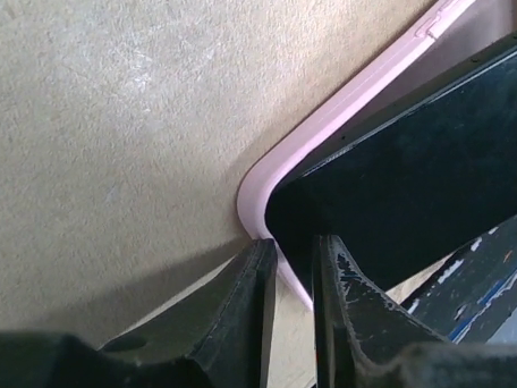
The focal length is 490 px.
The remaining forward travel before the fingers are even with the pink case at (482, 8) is 4 in.
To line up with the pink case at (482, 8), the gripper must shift right.
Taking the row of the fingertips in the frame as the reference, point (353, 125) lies above it.
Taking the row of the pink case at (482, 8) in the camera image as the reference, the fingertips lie below it.
